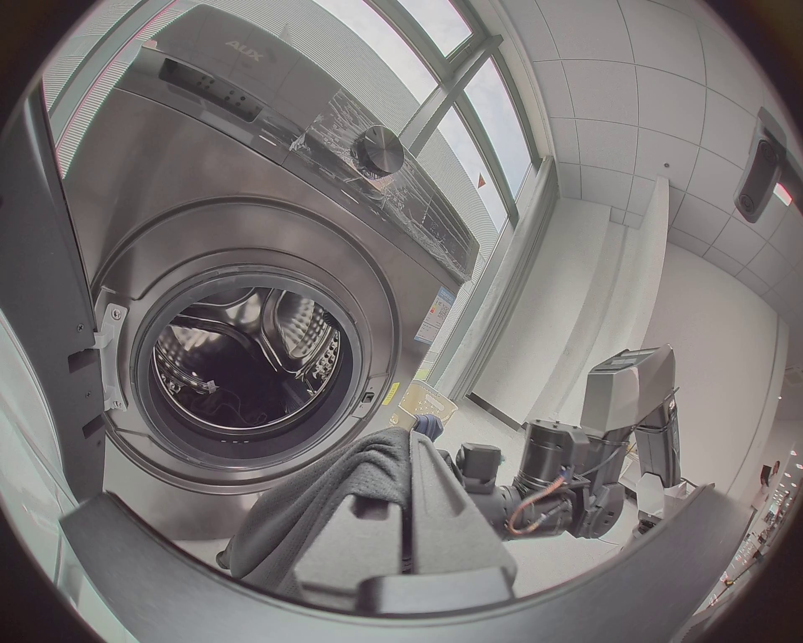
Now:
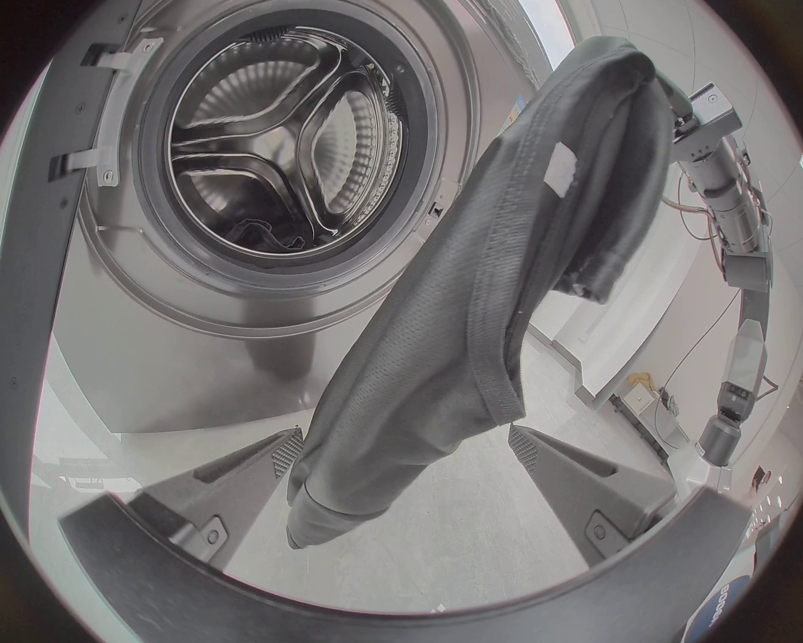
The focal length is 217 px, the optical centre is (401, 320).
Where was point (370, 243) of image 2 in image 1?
[318, 426]
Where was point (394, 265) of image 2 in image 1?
[339, 435]
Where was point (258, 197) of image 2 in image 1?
[230, 351]
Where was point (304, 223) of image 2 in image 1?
[270, 369]
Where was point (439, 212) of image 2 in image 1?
[371, 397]
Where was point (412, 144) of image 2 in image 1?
[345, 351]
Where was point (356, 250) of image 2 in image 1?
[308, 430]
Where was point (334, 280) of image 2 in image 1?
[292, 455]
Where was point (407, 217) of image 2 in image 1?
[344, 407]
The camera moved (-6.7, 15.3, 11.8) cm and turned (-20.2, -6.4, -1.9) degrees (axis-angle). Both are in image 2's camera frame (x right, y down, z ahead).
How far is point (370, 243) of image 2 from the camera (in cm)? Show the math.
Match in image 1: (318, 426)
Lens distortion: too large to triangulate
Depth ~ 28.3 cm
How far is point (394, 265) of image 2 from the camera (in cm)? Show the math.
Match in image 1: (339, 435)
Lens distortion: too large to triangulate
Depth ~ 32.5 cm
